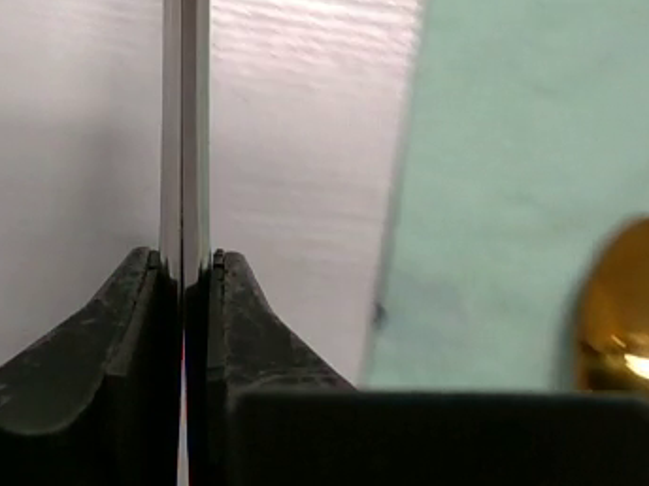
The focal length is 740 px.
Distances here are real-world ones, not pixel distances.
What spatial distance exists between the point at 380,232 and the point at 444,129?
3.2 centimetres

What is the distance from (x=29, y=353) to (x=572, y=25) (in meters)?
0.167

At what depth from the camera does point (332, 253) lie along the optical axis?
20.2cm

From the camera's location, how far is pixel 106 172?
0.186 metres

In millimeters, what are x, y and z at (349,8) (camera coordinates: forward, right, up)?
(189, 6, 60)

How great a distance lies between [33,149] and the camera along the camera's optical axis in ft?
0.594

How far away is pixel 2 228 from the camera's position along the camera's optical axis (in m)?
0.184

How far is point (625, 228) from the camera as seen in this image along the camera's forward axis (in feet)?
0.710

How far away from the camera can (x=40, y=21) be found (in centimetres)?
17.4

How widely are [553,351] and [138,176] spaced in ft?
0.410

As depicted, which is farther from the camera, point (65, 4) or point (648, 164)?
point (648, 164)

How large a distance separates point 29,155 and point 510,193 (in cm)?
12.8

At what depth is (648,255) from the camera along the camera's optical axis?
0.713 feet

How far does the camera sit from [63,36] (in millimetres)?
176

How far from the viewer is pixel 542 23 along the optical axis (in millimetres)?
200

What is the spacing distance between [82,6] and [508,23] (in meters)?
0.110

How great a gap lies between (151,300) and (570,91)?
0.138 metres

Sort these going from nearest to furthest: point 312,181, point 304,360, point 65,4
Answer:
point 304,360 → point 65,4 → point 312,181

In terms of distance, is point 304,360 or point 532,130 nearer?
point 304,360

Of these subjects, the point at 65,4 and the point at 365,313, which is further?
the point at 365,313

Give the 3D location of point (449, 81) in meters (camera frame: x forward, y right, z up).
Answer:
(0.198, 0.032, 0.043)

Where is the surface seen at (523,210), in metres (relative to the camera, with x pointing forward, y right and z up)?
(0.210, 0.053, 0.009)

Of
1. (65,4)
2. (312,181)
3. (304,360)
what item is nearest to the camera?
(304,360)
